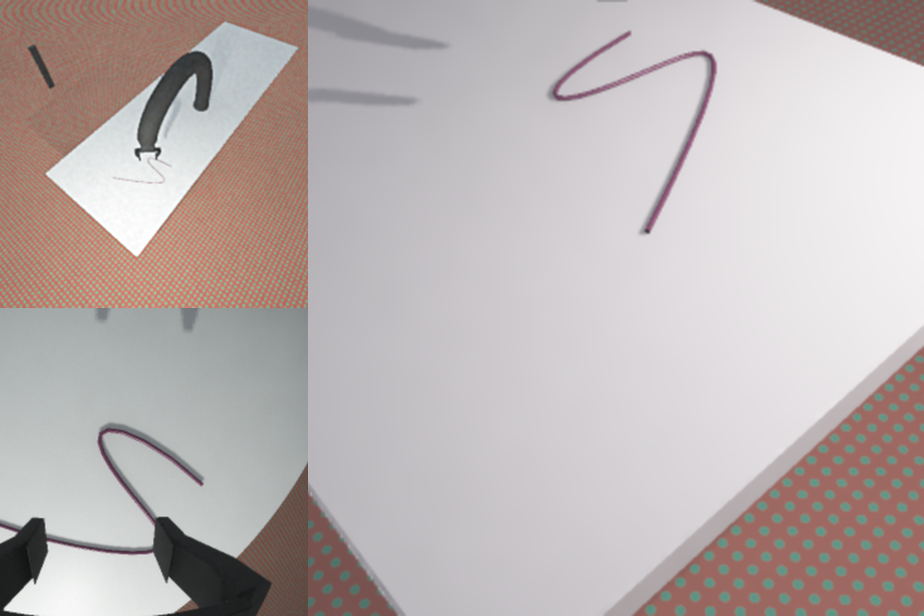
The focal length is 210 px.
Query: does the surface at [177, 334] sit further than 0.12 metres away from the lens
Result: Yes
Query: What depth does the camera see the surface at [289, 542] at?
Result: Around 1.269 metres
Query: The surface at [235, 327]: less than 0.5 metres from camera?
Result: Yes
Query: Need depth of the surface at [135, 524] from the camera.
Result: Around 0.220 metres
